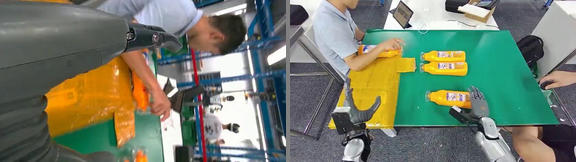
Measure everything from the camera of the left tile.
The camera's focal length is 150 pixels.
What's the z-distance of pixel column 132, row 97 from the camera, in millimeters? 597 millimetres.
